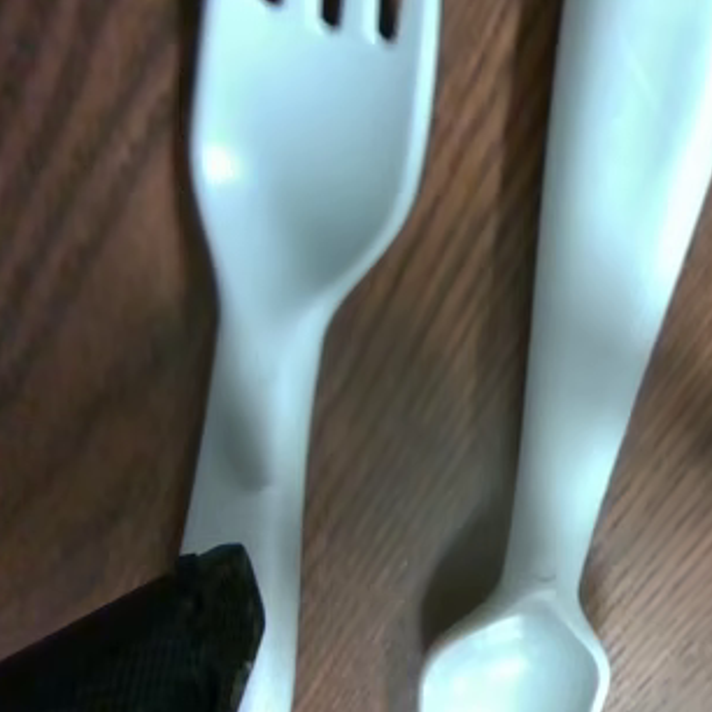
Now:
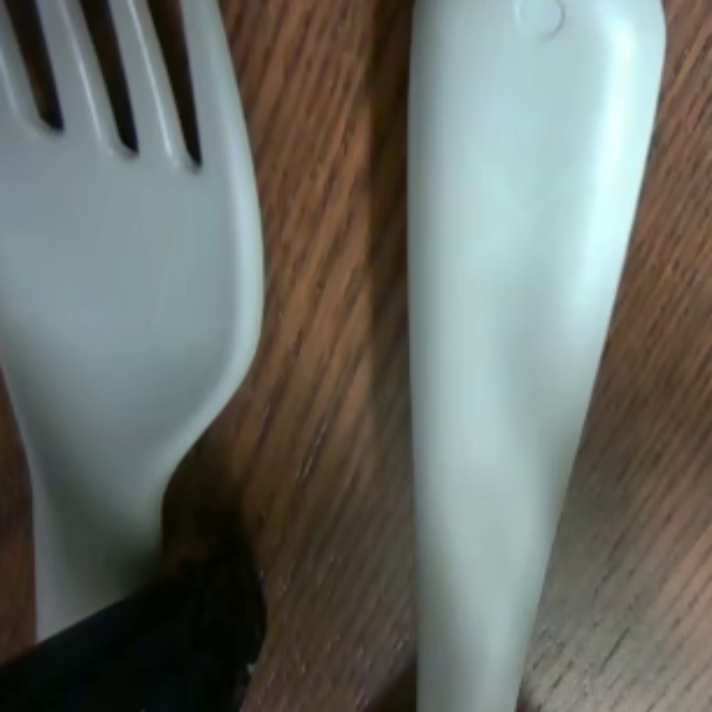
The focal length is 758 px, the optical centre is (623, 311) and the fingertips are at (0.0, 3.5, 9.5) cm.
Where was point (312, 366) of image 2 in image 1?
[444, 228]
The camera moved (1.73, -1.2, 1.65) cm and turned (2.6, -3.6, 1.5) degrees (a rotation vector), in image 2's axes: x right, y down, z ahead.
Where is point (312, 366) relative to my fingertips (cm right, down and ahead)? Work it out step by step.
Match in image 1: (444, 228)
Lens distortion: small
Corrected for the turn = (444, 228) rotated by (-2.6, 3.6, -1.5) degrees = (493, 268)
Shift in x = 493 - 312 = 181 px
Pixels from centre = 493 - 623 = -130 px
Depth = (focal length · move right - pixels from centre · move ahead) / shift = (758 · 1.73 - (-130) · 1.65) / 181 = (1311.34 - (-214.5)) / 181 = 1525.84 / 181 = 8.4 cm
Right of the camera = (x - centre x) · depth / focal length = (312 - 623) · 8.4 / 758 = -3.4 cm
Down from the camera = (y - centre y) · depth / focal length = (366 - 311) · 8.4 / 758 = 0.6 cm
From the fingertips = (right, down, depth) - fingertips = (-3.4, 0.6, 8.4) - (0.0, 3.5, 9.5) = (-3.4, -2.9, -1.1) cm
Is that point where the fingertips would close? no
